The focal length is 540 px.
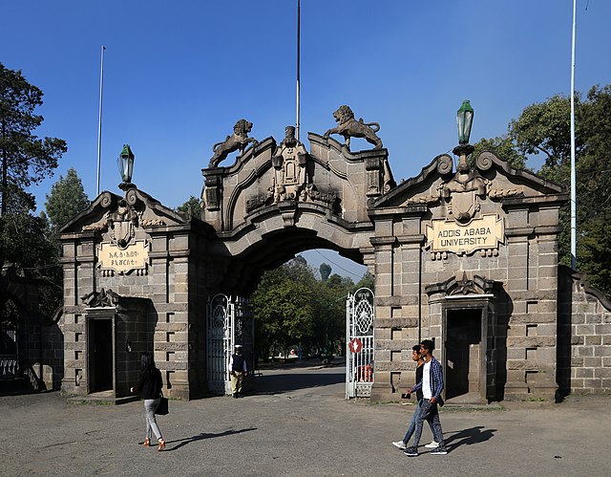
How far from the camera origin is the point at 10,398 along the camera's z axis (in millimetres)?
17391

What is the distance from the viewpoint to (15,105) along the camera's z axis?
88.8 ft

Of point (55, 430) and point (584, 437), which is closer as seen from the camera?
point (584, 437)

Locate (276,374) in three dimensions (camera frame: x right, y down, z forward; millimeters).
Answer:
(-1509, 7027, 27766)

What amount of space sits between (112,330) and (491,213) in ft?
38.4

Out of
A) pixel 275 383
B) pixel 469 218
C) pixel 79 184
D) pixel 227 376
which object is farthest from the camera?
pixel 79 184

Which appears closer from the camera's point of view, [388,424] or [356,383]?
[388,424]

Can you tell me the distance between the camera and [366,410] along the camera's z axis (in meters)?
13.8

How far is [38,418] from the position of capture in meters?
13.8

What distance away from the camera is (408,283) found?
49.0 ft

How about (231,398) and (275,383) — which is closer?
(231,398)

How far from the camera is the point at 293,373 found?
28.7 m

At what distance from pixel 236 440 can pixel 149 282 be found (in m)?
7.93

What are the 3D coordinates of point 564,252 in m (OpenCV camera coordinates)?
(13.82, 0.76, 28.56)

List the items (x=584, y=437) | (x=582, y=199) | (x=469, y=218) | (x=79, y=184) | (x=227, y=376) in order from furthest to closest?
(x=79, y=184) → (x=582, y=199) → (x=227, y=376) → (x=469, y=218) → (x=584, y=437)

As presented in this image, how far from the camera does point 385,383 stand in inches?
583

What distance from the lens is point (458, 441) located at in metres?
9.96

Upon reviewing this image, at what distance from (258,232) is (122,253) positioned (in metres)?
4.51

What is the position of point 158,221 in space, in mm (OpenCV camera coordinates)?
(-4694, -547, 17047)

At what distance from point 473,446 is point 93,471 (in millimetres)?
6428

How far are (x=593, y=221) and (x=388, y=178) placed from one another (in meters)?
13.9

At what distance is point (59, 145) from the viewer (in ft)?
92.4

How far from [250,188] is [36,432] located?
9201mm
